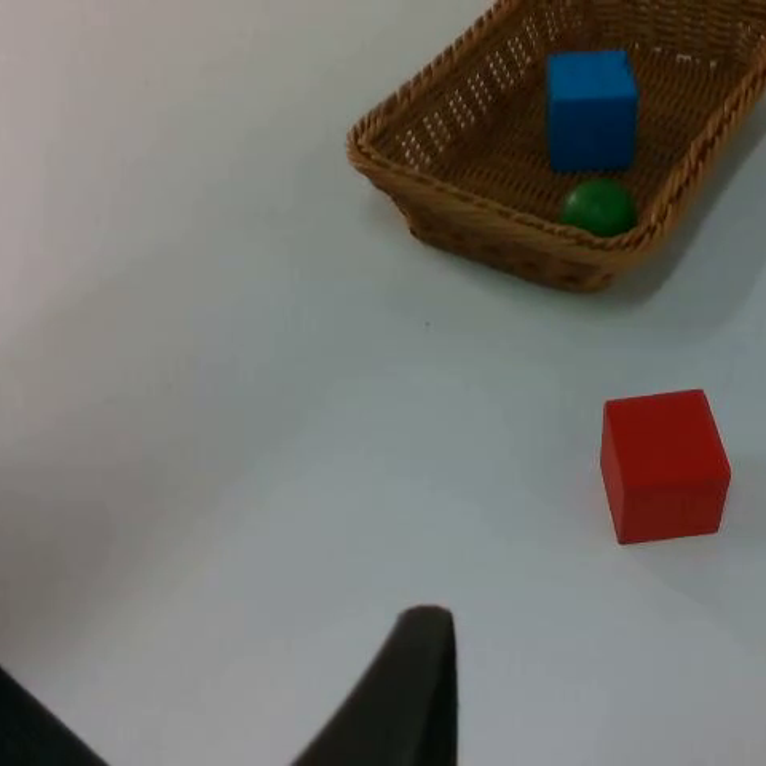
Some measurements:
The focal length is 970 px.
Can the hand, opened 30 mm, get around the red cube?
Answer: Nope.
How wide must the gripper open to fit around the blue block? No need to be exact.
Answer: 52 mm.
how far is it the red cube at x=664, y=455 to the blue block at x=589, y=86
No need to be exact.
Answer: 256 mm.
